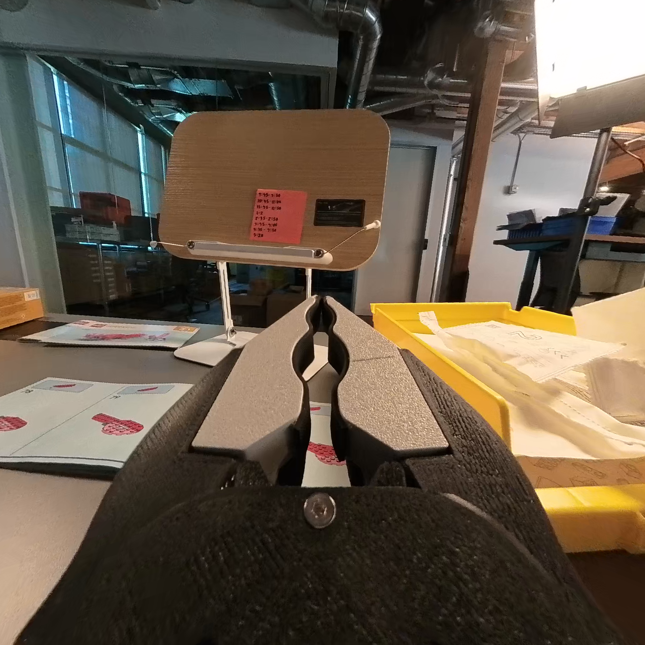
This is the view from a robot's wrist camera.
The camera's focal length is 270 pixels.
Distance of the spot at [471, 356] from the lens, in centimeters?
24.1 centimeters
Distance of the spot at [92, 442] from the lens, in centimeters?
21.4 centimeters
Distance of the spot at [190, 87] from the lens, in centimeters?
315.6 centimeters
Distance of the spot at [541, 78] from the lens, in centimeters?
51.0 centimeters
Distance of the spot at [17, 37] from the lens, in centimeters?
224.2 centimeters
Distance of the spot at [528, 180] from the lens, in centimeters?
428.0 centimeters
